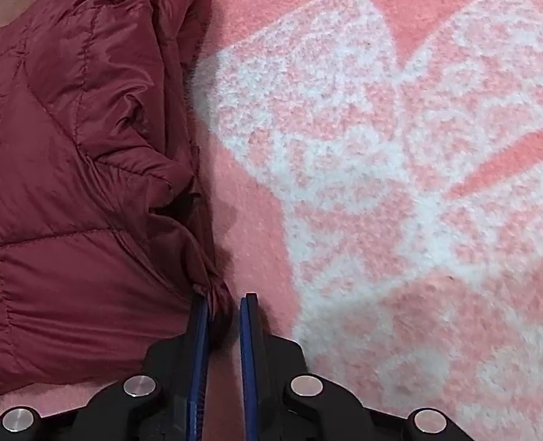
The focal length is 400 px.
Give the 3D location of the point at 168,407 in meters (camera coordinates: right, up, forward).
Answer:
(-0.020, -0.039, 0.073)

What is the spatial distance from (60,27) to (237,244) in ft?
0.43

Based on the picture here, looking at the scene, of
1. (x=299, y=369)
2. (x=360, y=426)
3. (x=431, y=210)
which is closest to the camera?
(x=360, y=426)

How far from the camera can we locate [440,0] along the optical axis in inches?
5.86

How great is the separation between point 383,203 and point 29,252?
13.1 centimetres

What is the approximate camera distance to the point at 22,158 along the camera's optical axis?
0.14 m

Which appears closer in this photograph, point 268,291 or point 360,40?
point 268,291

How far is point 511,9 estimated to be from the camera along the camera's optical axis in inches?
5.04

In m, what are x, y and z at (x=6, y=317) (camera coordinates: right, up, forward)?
(-0.110, -0.042, 0.136)

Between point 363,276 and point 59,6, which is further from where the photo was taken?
point 59,6

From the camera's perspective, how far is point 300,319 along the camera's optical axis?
11.3cm

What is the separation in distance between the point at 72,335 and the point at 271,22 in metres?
0.18

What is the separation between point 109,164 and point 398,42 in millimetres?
125

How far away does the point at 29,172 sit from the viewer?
13.8 cm

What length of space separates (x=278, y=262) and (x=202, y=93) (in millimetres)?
110

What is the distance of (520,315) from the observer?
0.277 feet

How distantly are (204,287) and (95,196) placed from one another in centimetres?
5.1

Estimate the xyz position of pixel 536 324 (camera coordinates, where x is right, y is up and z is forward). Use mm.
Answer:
(67, -26, 81)

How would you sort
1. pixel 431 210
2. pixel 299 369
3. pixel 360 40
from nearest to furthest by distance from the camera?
pixel 299 369
pixel 431 210
pixel 360 40

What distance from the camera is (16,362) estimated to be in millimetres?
135

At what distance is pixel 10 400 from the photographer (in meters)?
0.16

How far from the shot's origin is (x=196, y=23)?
21.3 centimetres

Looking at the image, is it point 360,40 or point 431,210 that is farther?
point 360,40
